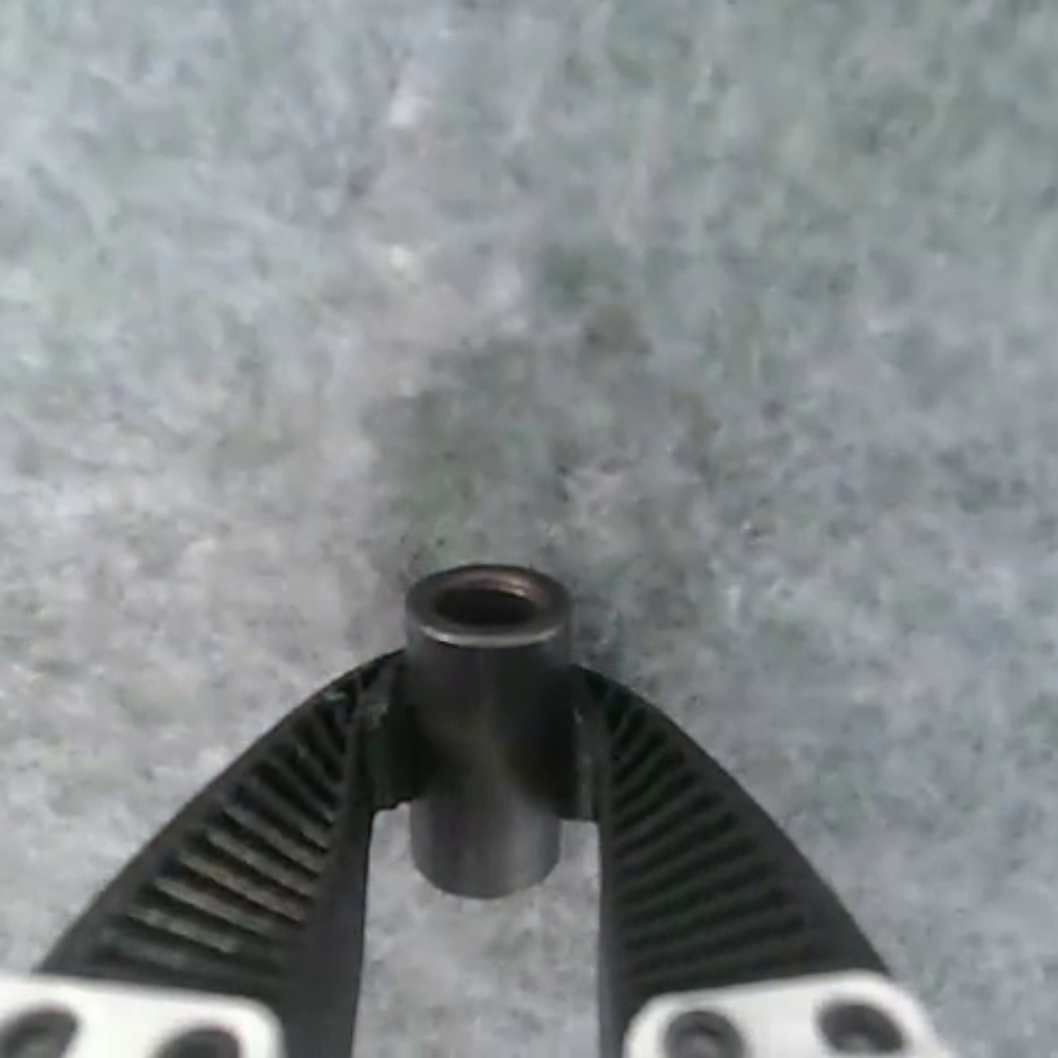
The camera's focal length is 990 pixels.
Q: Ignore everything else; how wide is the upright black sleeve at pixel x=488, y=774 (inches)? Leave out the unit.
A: 0.7
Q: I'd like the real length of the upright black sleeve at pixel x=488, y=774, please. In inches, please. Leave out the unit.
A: 1.5
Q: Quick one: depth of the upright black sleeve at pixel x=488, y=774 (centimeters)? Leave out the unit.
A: 10.9
